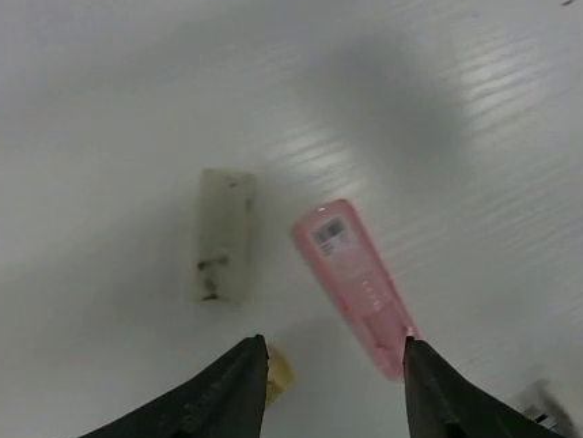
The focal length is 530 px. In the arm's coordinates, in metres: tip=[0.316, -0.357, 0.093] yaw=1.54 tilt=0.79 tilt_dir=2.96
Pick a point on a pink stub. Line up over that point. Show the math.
Pink stub: pixel (332, 238)
Where the gripper would land: (312, 310)
Gap right in the image ~ 0.009 m
Gap up in the image ~ 0.030 m
Image right, in the arm's axes = (cos(yaw), sin(yaw)) = (cos(1.54), sin(1.54)) = (0.031, 1.000)
Image up, in the arm's axes = (-sin(yaw), cos(yaw)) = (-1.000, 0.031)
Move = gap right * image right + gap up * image up = 0.009 * (0.031, 1.000) + 0.030 * (-1.000, 0.031) = (-0.030, 0.010) m
New position = tip + move = (0.316, -0.357) + (-0.030, 0.010) = (0.286, -0.347) m
Distance to move = sqrt((-0.030)**2 + 0.010**2) = 0.032 m
Lined up before the move (within 0.02 m)? 0.032 >= 0.02, so no
